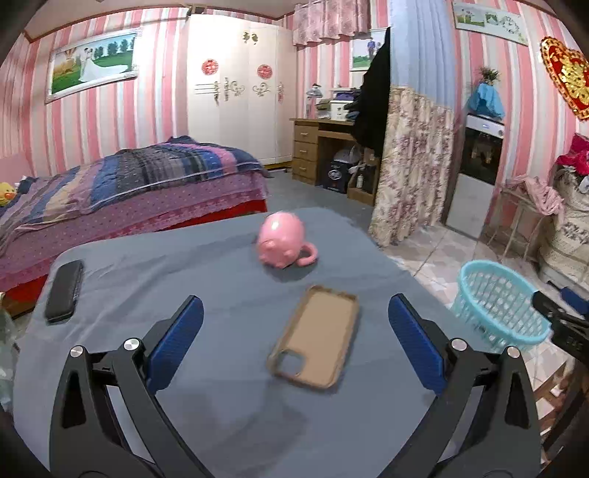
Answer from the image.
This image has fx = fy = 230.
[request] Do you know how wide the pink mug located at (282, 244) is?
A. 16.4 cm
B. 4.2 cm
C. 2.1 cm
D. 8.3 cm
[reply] D
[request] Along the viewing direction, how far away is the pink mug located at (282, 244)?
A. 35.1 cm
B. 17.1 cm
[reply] A
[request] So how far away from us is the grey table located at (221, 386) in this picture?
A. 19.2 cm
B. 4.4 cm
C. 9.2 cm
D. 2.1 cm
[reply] A
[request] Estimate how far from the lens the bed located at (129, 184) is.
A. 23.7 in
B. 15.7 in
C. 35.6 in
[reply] C
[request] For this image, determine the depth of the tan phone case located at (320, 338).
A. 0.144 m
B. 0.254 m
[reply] B
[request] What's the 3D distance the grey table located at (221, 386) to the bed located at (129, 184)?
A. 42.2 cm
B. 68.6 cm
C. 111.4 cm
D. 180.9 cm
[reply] C
